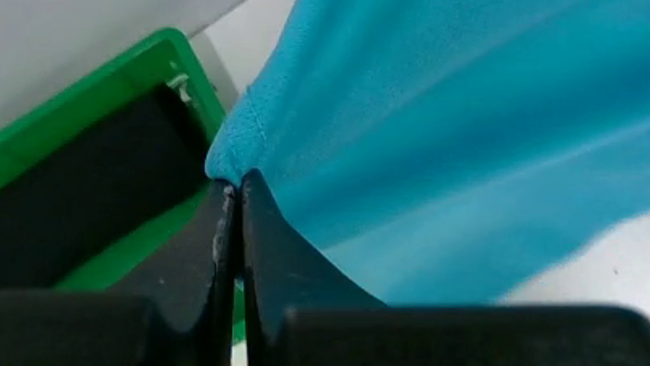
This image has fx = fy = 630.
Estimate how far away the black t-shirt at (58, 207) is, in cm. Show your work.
Actual size ≈ 9.0 cm
Opposite edges: (32, 167), (91, 257)
Size in the image = sqrt((91 - 32)^2 + (257 - 167)^2) = 108 px
Distance from the camera = focal length * actual size / size in the image = 630 * 9.0 / 108 = 52.5 cm
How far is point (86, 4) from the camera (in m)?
0.534
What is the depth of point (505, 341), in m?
0.033
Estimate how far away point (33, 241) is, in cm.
50.9
